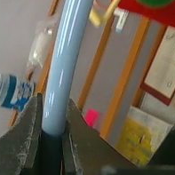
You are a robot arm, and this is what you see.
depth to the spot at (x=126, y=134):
31.0 in
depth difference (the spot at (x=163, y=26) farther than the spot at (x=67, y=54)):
27.8 in
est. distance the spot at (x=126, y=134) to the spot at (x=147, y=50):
7.8 in
